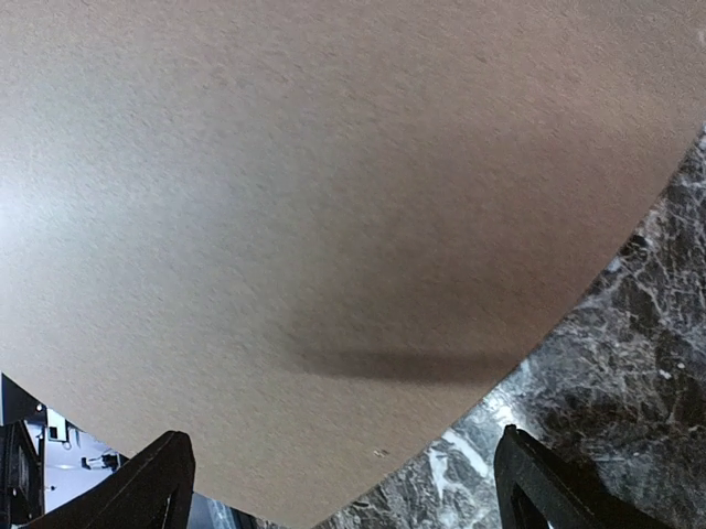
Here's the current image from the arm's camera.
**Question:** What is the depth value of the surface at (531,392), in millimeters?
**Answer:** 104 millimeters.

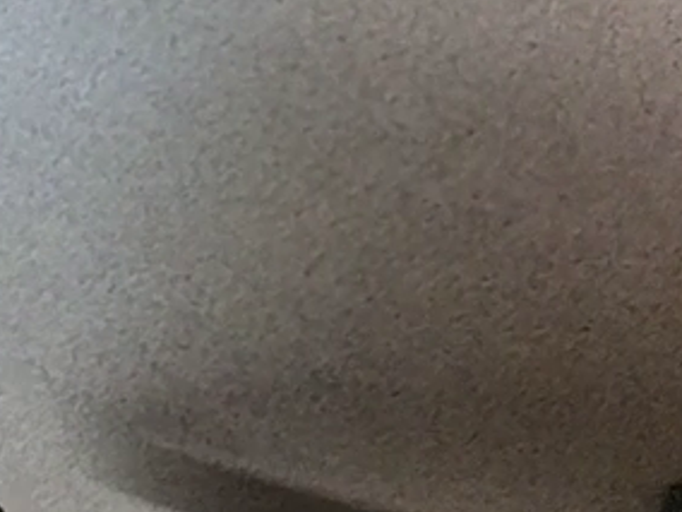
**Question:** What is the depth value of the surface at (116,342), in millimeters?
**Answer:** 122 millimeters.

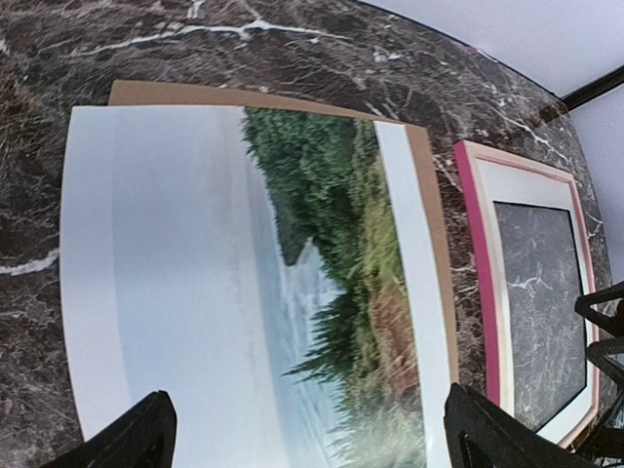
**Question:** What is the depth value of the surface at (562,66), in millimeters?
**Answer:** 500 millimeters.

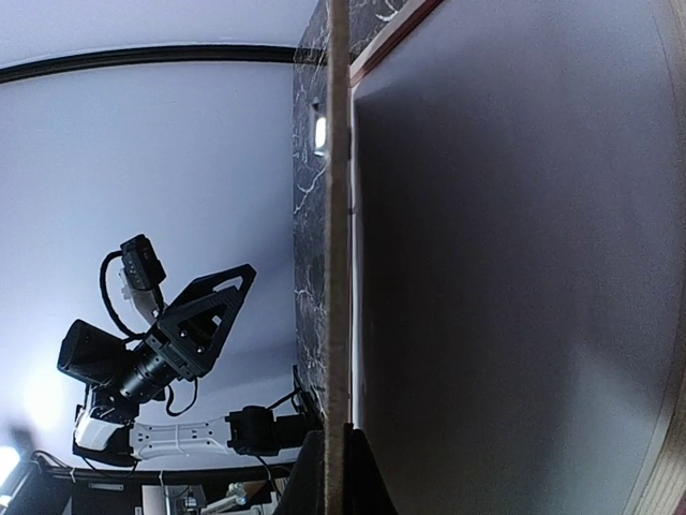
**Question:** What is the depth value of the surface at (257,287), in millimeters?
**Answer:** 791 millimeters.

